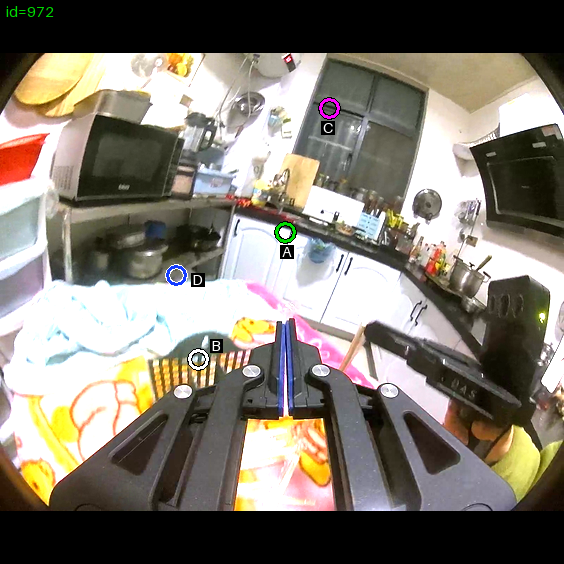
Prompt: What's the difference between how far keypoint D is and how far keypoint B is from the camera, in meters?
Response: Something like 0.78 metres.

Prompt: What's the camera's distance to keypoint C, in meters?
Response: Close to 1.68 metres.

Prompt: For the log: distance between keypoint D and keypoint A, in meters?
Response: The distance is about 0.76 metres.

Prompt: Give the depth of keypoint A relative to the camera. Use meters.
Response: I'd say 1.44 metres.

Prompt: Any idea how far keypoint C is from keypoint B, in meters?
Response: It comes to 2.38 metres.

